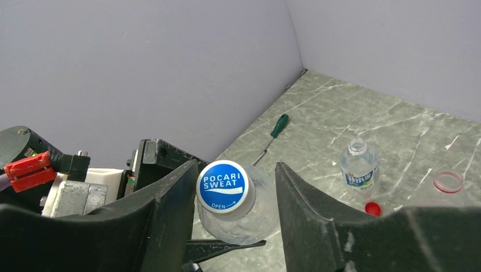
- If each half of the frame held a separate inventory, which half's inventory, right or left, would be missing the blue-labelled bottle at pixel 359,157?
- Left.
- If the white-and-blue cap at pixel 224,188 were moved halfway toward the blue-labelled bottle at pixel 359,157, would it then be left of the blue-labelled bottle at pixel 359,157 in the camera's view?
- Yes.
